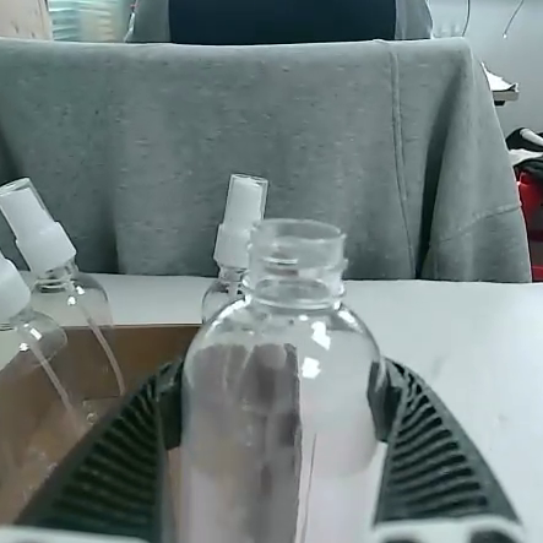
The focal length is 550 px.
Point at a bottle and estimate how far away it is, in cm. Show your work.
Location: (284, 368)
Opposite edges: (183, 402), (369, 406)
Size in the image = √((369 − 183)² + (406 − 402)²) = 186 px
Real size ≈ 4.1 cm
Depth = focal length × real size ÷ size in the image = 550 × 4.1 ÷ 186 = 12.1 cm
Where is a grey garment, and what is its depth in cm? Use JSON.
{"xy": [374, 137], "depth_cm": 47.1}
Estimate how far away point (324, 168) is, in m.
0.484
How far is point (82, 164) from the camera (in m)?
0.515
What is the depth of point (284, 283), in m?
0.119
